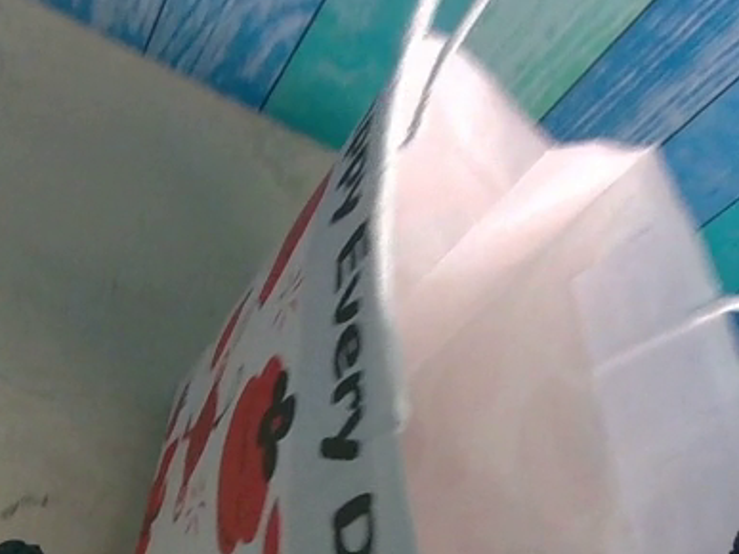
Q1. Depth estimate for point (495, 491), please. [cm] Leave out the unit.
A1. 28.3

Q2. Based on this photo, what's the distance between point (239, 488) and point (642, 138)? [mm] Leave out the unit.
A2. 491

